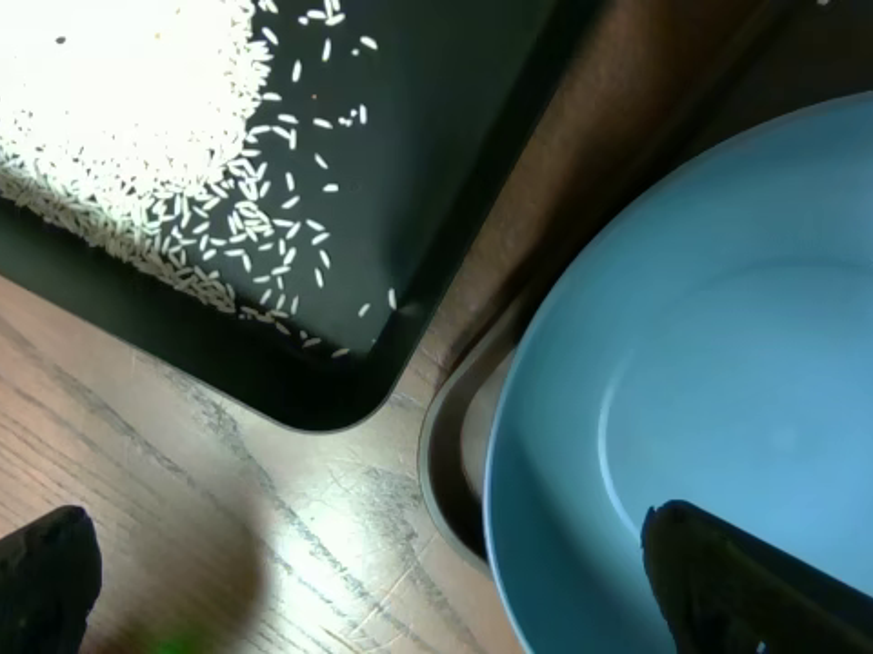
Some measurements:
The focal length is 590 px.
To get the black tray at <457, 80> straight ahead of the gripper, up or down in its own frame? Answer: up
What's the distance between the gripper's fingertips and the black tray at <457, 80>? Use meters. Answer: roughly 0.146 meters
